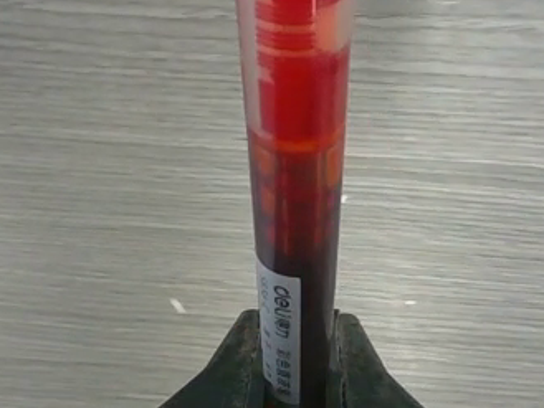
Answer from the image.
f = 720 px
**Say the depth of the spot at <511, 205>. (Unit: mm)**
Estimated at 197 millimetres.

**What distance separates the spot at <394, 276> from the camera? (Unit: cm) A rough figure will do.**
Approximately 22 centimetres.

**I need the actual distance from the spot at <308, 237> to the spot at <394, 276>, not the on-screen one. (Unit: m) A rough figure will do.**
Estimated: 0.14 metres.

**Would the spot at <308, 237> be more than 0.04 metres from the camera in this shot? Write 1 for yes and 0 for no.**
1

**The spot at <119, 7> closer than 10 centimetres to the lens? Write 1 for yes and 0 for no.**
0

